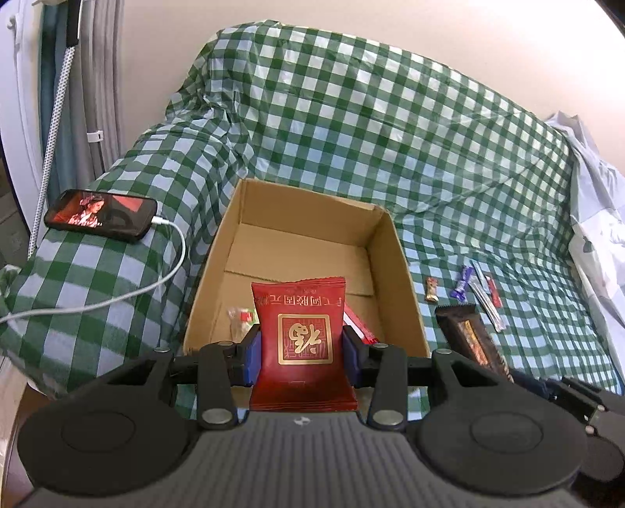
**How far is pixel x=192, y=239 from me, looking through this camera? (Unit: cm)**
Approximately 47.3 cm

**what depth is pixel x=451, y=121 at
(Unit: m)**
Approximately 0.632 m

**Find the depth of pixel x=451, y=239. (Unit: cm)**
Approximately 73.1 cm

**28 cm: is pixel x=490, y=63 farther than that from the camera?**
Yep

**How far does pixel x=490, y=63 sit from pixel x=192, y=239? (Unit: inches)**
Approximately 38.5 in

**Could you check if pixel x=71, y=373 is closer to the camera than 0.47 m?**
Yep

